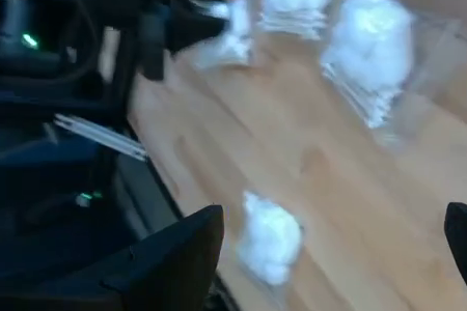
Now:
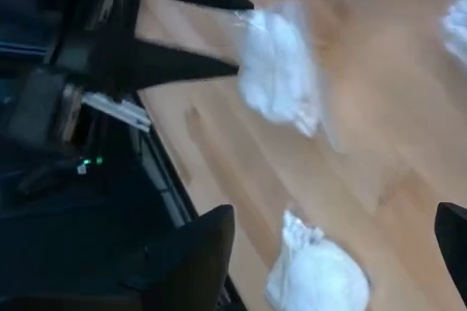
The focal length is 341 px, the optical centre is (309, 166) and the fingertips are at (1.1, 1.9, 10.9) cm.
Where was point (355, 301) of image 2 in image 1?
[292, 239]
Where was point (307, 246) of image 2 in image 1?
[259, 209]
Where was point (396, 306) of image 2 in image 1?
[320, 240]
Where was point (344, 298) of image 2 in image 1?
[284, 237]
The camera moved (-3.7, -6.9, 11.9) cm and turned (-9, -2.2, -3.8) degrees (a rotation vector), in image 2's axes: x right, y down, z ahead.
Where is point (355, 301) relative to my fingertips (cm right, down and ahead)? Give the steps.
Match in image 1: (292, 239)
Lens distortion: small
With the camera's turn undone = (292, 239) rotated by (9, 2.2, 3.8) degrees = (302, 184)
Parallax in y = 184 - 301 = -117 px
Pixels from centre = 184 - 166 = 18 px
Depth = (focal length * move down - pixels from centre * move ahead) / parallax = (341 * (-6.9) - 18 * 11.9) / (-117) = (-2352.9 - 214.2) / (-117) = -2567.1 / (-117) = 21.9 cm
Right of the camera = (x - centre x) * depth / focal length = (355 - 309) * 21.9 / 341 = 3.0 cm
Down from the camera = (y - centre y) * depth / focal length = (301 - 166) * 21.9 / 341 = 8.7 cm
From the fingertips = (right, down, depth) - fingertips = (3.0, 8.7, 21.9) - (1.1, 1.9, 10.9) = (1.9, 6.8, 11.0) cm
Would the fingertips close on that exact spot? no
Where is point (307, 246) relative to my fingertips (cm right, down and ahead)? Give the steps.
Match in image 1: (259, 209)
Lens distortion: small
With the camera's turn undone = (259, 209) rotated by (9, 2.2, 3.8) degrees = (272, 152)
Parallax in y = 152 - 246 = -94 px
Pixels from centre = 152 - 166 = -14 px
Depth = (focal length * move down - pixels from centre * move ahead) / parallax = (341 * (-6.9) - (-14) * 11.9) / (-94) = (-2352.9 - (-166.6)) / (-94) = -2186.3 / (-94) = 23.3 cm
Right of the camera = (x - centre x) * depth / focal length = (307 - 309) * 23.3 / 341 = -0.1 cm
Down from the camera = (y - centre y) * depth / focal length = (246 - 166) * 23.3 / 341 = 5.5 cm
From the fingertips = (right, down, depth) - fingertips = (-0.1, 5.5, 23.3) - (1.1, 1.9, 10.9) = (-1.2, 3.6, 12.4) cm
Would the fingertips close on that exact spot? no
